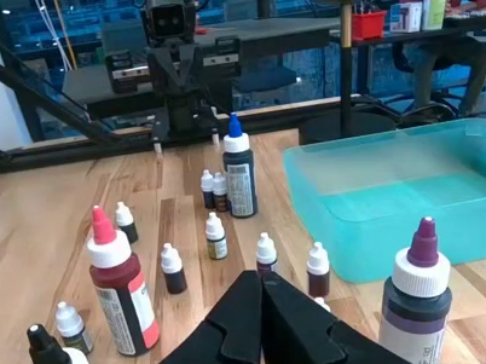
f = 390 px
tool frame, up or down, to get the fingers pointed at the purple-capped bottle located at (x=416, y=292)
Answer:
down
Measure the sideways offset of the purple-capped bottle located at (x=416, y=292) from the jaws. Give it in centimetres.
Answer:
right: 8.9
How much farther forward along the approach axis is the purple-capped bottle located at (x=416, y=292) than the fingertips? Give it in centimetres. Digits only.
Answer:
8.2
